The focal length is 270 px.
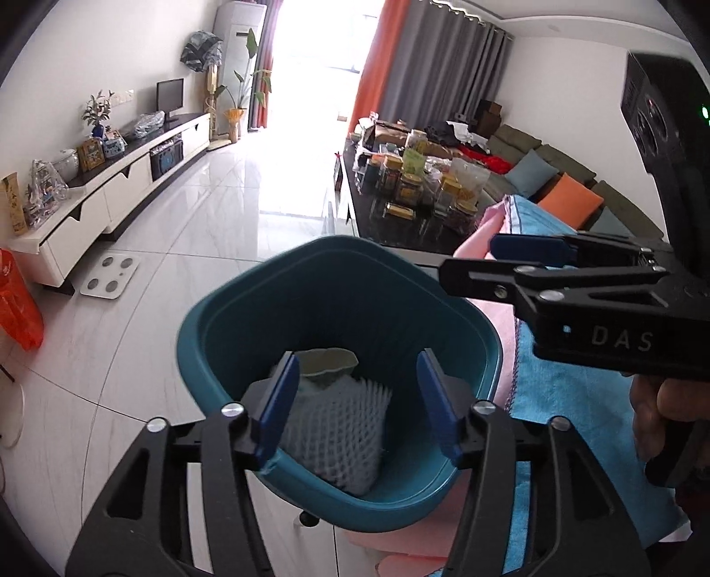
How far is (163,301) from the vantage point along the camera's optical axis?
862 millimetres

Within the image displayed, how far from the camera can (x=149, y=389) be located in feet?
1.987

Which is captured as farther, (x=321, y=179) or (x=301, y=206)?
(x=321, y=179)

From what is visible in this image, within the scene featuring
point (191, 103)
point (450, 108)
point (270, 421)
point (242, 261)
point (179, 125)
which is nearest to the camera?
point (270, 421)

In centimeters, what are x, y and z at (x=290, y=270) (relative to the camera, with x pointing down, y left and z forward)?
(-1.1, 4.9, 19.4)

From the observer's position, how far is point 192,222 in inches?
50.33

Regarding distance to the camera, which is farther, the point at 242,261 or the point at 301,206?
the point at 301,206

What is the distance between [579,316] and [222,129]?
3.245 m

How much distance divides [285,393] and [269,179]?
6.809 feet

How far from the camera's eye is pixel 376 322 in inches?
10.43

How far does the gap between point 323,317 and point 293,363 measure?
0.474 ft

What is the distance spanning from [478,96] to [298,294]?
3933 millimetres

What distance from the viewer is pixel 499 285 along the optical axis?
10.8 centimetres

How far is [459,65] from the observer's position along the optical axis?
244.2 centimetres

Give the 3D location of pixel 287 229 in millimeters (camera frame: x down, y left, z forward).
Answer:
(-308, 383, 1420)

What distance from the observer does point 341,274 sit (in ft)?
0.766

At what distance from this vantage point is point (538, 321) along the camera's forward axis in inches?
3.15

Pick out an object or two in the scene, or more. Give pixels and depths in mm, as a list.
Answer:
- pale green curled peel-like scrap (329, 361): 270 mm
